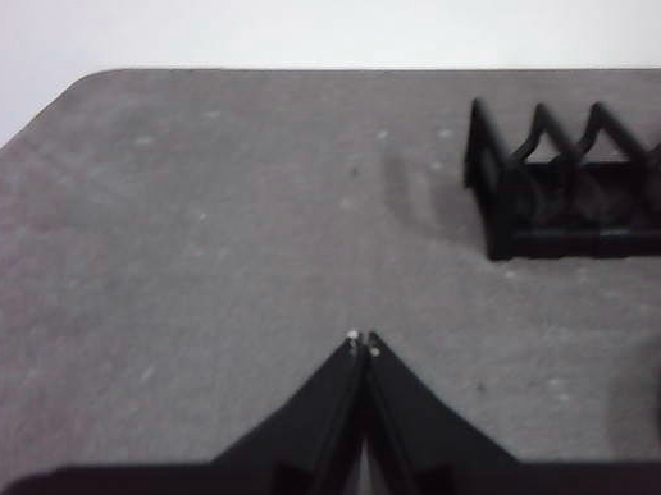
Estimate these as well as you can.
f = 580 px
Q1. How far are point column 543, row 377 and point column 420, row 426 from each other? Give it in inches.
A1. 10.4 in.

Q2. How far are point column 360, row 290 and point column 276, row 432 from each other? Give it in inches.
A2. 12.0 in.

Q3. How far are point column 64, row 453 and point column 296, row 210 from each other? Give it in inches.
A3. 9.6 in.

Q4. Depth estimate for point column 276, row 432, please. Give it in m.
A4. 0.088 m.

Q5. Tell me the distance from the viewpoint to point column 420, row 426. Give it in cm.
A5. 8.8 cm.

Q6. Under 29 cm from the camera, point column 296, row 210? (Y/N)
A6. N.

